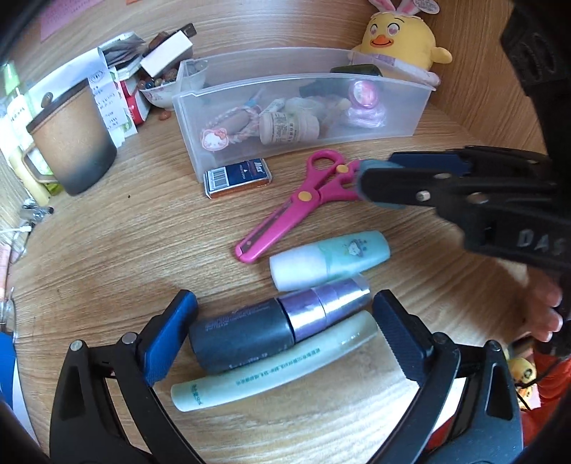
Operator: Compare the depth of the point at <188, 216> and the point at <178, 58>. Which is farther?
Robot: Farther: the point at <178, 58>
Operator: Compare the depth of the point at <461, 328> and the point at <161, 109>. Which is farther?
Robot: Farther: the point at <161, 109>
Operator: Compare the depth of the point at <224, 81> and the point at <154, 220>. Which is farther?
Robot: Farther: the point at <224, 81>
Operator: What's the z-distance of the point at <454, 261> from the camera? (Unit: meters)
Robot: The depth is 0.127 meters.
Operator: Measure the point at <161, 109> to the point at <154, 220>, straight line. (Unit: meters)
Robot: About 0.237 meters apart.
